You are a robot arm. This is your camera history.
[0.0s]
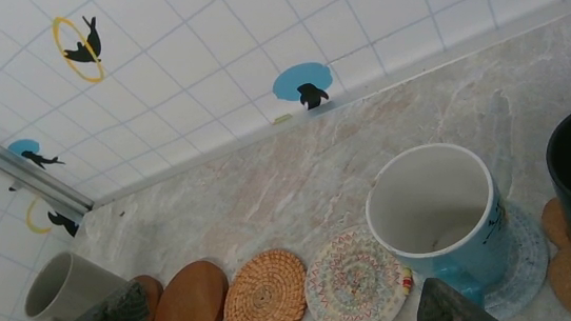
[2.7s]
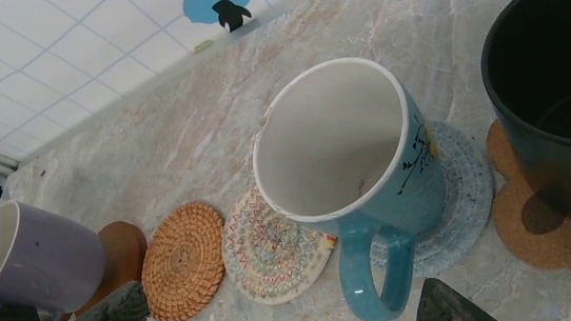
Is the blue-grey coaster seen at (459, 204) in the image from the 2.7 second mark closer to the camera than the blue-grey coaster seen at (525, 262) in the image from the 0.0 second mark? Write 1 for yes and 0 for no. 1
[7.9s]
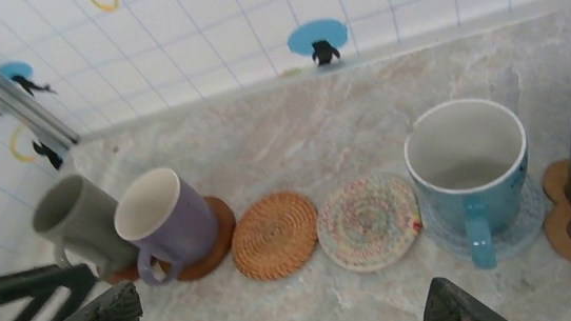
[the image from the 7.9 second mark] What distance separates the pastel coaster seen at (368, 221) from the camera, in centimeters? 41.1 cm
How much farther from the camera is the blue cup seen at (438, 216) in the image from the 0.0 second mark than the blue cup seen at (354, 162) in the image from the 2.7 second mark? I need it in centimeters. 6.2 cm
